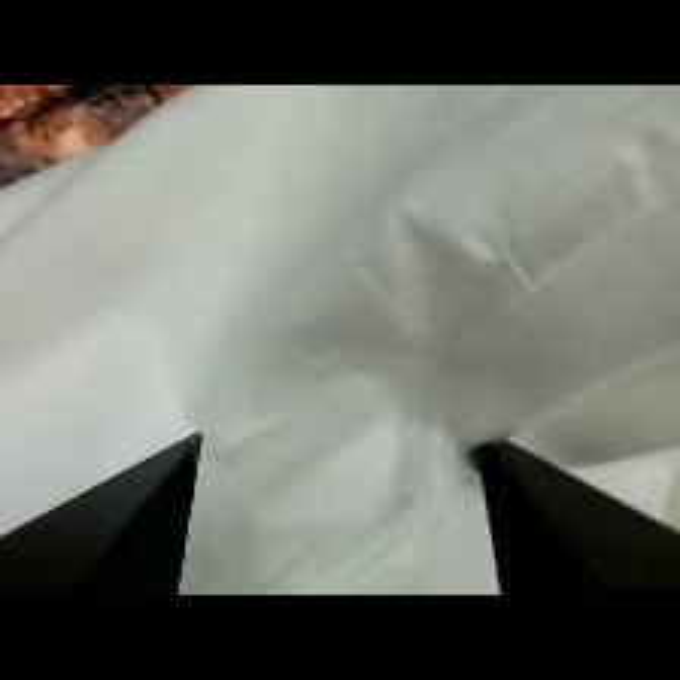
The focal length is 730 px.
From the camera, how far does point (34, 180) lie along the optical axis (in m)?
0.23

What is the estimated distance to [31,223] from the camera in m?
0.23

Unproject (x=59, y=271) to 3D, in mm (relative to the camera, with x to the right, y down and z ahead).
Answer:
(-82, -26, 232)

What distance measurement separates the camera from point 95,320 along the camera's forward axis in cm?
23.2

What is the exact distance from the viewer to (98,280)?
9.19 inches

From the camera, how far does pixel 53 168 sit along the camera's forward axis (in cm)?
22.9

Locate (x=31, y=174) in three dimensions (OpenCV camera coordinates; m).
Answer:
(-0.090, -0.056, 0.228)

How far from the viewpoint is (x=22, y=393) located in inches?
9.02

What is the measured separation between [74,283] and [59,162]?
3.8 cm

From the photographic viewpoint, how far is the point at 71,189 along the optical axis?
230 mm

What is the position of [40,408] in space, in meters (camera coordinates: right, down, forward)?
(-0.088, 0.018, 0.230)

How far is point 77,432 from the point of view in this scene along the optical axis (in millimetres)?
232

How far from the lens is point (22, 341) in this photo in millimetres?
230
